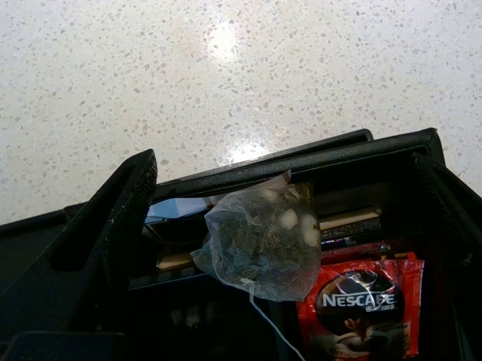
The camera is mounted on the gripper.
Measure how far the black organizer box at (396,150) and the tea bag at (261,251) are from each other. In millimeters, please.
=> About 70 mm.
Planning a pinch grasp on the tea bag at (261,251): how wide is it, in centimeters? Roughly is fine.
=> About 5 cm.
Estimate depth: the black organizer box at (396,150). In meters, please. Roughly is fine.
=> About 0.15 m.
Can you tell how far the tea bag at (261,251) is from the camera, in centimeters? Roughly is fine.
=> About 13 cm.
